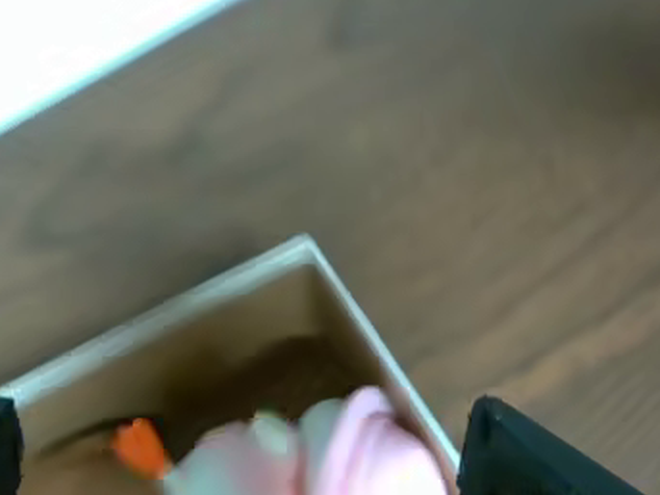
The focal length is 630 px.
the spot at pixel x=591, y=220 distance from lens (centimeters) ... 35
the spot at pixel x=339, y=422 z distance from camera (centimeters) ... 21
true distance the spot at pixel x=591, y=220 to the spot at pixel x=339, y=422 (centimeters) ... 20
the spot at pixel x=35, y=451 depth (from camera) (centimeters) ... 24
the spot at pixel x=320, y=183 depth estimate (centimeters) ... 37
the spot at pixel x=391, y=37 depth from viewpoint (centimeters) ... 43
